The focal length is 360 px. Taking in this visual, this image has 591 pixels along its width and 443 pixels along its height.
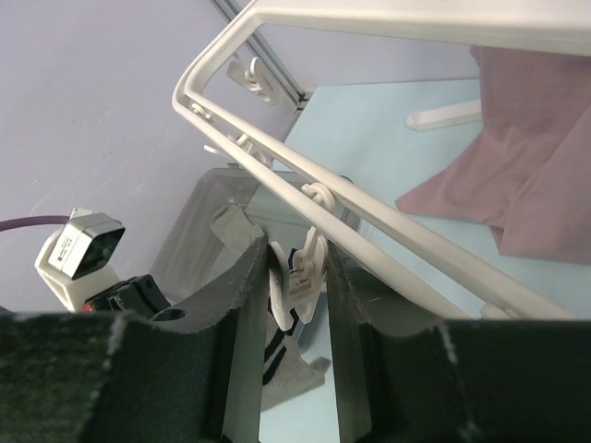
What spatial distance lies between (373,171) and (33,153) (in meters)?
0.597

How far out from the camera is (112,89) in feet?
2.388

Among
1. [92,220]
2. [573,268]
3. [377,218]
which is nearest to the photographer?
[377,218]

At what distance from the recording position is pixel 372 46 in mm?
728

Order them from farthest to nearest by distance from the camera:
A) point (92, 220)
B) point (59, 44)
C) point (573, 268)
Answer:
point (59, 44) → point (573, 268) → point (92, 220)

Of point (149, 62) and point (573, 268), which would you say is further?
point (149, 62)

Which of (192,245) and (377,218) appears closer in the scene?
(377,218)

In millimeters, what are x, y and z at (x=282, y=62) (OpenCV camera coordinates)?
(-45, -365, 906)

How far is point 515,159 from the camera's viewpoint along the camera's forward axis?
1.700 ft

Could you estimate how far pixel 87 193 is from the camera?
0.729 m

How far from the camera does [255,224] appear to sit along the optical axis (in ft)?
2.595

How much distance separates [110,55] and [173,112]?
151 mm

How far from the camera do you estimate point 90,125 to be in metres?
0.714

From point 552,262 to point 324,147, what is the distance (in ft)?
1.655

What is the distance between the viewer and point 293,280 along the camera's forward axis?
0.159m

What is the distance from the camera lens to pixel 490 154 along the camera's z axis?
54.6cm

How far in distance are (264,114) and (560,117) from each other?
716mm

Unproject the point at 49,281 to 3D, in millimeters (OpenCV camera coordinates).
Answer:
(-186, 47, 284)

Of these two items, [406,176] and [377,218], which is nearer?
[377,218]

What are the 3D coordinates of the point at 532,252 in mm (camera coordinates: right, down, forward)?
(282, 42, 472)

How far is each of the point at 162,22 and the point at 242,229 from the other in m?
0.440

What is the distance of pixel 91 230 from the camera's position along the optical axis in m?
0.278

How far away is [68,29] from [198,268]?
0.497m
